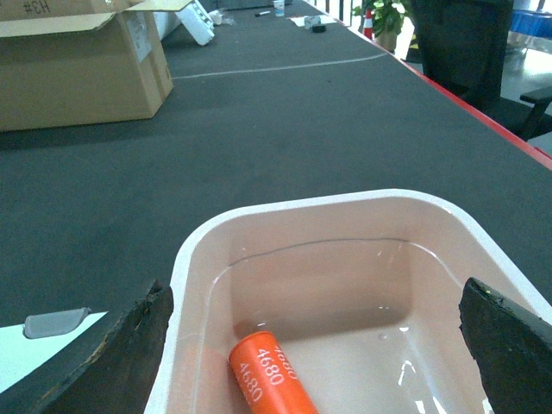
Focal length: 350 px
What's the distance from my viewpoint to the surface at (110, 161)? 0.732 metres
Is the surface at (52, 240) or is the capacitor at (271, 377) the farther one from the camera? The surface at (52, 240)
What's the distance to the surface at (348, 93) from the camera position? 0.954 metres
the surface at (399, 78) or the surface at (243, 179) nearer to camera The surface at (243, 179)
